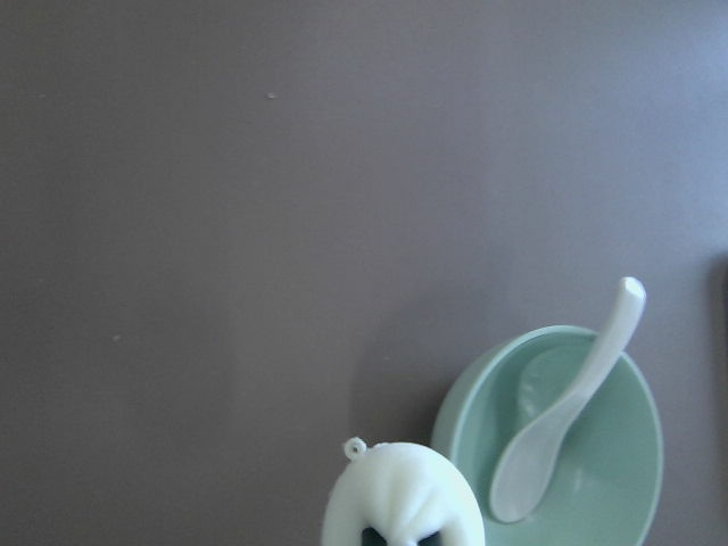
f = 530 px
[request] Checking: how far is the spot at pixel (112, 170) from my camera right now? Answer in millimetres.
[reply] 247 millimetres
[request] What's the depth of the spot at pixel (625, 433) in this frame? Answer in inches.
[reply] 11.5 inches
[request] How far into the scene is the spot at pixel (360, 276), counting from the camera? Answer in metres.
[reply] 0.287 metres
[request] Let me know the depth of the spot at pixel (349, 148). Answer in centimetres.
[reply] 29.4 centimetres
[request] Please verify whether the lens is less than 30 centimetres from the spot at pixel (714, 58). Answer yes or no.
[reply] No
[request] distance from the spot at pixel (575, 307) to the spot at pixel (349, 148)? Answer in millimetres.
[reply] 177 millimetres
